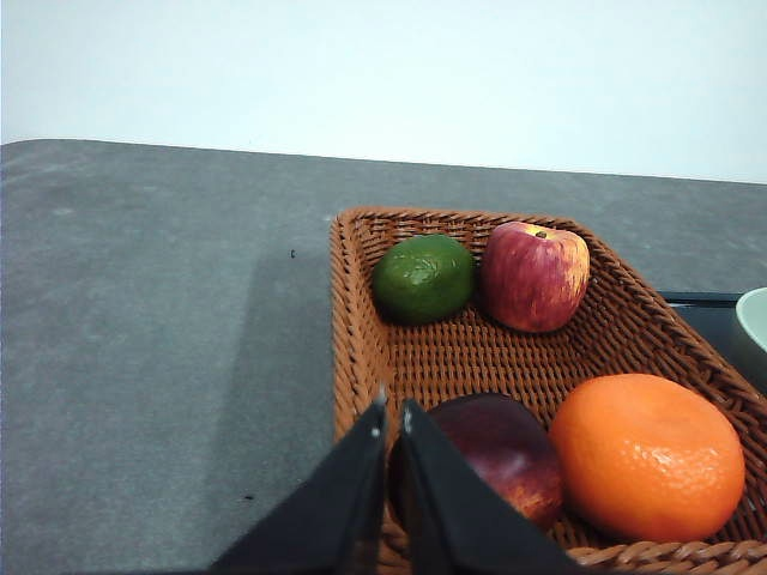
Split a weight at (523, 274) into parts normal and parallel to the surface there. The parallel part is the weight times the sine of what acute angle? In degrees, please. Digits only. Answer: 73
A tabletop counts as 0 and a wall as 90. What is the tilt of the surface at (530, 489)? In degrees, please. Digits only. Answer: 45
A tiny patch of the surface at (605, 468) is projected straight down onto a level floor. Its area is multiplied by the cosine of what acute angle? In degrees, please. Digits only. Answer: 57
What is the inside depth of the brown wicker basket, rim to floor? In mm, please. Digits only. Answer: 55
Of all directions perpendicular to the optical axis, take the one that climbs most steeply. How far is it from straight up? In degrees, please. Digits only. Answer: 30
